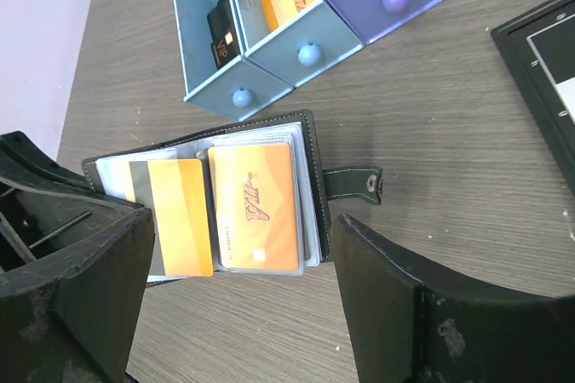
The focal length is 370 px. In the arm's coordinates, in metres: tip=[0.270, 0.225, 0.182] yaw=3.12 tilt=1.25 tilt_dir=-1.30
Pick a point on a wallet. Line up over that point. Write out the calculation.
Wallet: pixel (268, 145)
Spot straight below the gripper: (392, 247)
Error right in the picture ≈ -0.027 m
Error up in the picture ≈ 0.054 m
Picture right, in the arm's axes = (cos(yaw), sin(yaw)) = (cos(3.12), sin(3.12)) = (-1.000, 0.022)
Picture up, in the arm's axes = (-sin(yaw), cos(yaw)) = (-0.022, -1.000)
Move = error right * picture right + error up * picture up = -0.027 * (-1.000, 0.022) + 0.054 * (-0.022, -1.000) = (0.026, -0.055) m
Goal = tip + move = (0.270, 0.225) + (0.026, -0.055) = (0.296, 0.170) m
Length of the move = sqrt(0.026^2 + (-0.055)^2) = 0.061 m
Lined up already (within 0.02 m)? 0.061 >= 0.02, so no
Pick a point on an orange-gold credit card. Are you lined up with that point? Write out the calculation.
Orange-gold credit card: pixel (253, 186)
Spot straight below the gripper: (392, 247)
Error right in the picture ≈ -0.043 m
Error up in the picture ≈ 0.032 m
Picture right, in the arm's axes = (cos(yaw), sin(yaw)) = (cos(3.12), sin(3.12)) = (-1.000, 0.022)
Picture up, in the arm's axes = (-sin(yaw), cos(yaw)) = (-0.022, -1.000)
Move = error right * picture right + error up * picture up = -0.043 * (-1.000, 0.022) + 0.032 * (-0.022, -1.000) = (0.042, -0.033) m
Goal = tip + move = (0.270, 0.225) + (0.042, -0.033) = (0.312, 0.192) m
Length of the move = sqrt(0.042^2 + (-0.033)^2) = 0.053 m
Lined up (within 0.02 m)? 0.053 >= 0.02, so no
